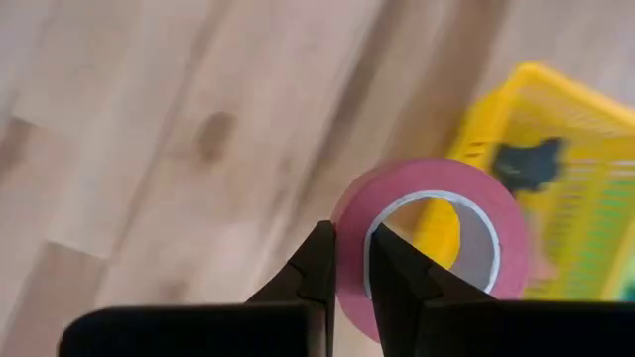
From where this photo was taken, how far away is the pink tape roll located at (436, 238), in mm? 194
the depth at the spot at (317, 188), in mm? 216
distance from camera to the spot at (505, 292), in mm? 95
Tell me the distance from the viewpoint to the spot at (335, 183). Report lengths in mm. 218
depth from camera for the spot at (64, 38)
Report lengths in mm. 189
What's the depth of the spot at (228, 176) in this frame, in mm? 207
Can you tell how far the spot at (39, 163) is from the camera, in mm? 190
What depth does the camera see the spot at (41, 149) at, in mm? 190
